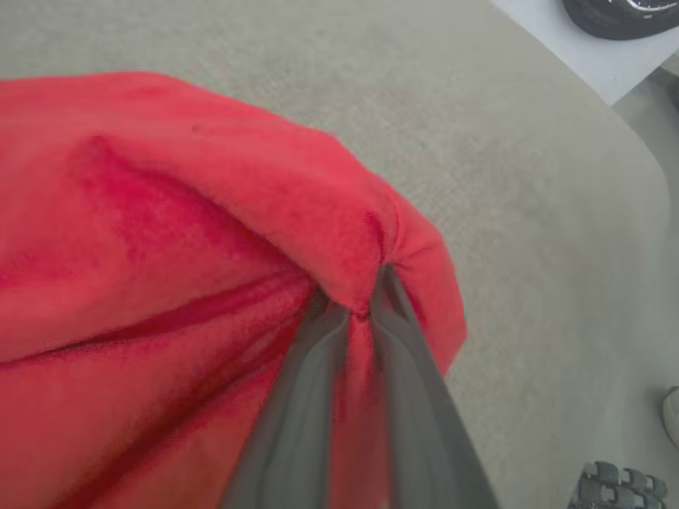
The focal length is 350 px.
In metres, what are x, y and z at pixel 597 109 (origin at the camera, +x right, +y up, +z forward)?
(0.281, 0.159, 0.346)

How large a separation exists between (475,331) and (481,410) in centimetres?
3.8

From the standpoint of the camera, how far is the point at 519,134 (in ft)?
0.88

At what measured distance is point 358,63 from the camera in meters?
0.24

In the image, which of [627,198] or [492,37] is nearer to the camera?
[627,198]

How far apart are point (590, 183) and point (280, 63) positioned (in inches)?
10.32

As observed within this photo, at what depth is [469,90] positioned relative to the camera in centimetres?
27.2

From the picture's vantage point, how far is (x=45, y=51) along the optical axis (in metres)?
0.18

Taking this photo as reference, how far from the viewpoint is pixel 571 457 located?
0.17 meters

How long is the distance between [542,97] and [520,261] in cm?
20.7

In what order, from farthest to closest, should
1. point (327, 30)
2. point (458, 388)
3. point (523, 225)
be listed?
point (327, 30) > point (523, 225) > point (458, 388)

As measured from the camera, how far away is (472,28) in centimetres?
34.4

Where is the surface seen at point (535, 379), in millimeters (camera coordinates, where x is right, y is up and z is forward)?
(106, -68, 180)

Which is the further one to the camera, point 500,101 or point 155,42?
point 500,101

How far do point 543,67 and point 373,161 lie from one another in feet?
0.98

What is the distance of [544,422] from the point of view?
0.17 m

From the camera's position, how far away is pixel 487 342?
177 millimetres

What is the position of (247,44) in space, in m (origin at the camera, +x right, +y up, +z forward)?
(-0.059, 0.135, 0.222)

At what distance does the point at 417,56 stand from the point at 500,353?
0.24 m

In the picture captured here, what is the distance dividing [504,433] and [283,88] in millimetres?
223

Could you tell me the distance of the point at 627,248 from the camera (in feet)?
0.81

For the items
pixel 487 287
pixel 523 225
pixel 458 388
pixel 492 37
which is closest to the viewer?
pixel 458 388

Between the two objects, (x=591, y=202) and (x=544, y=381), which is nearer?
(x=544, y=381)
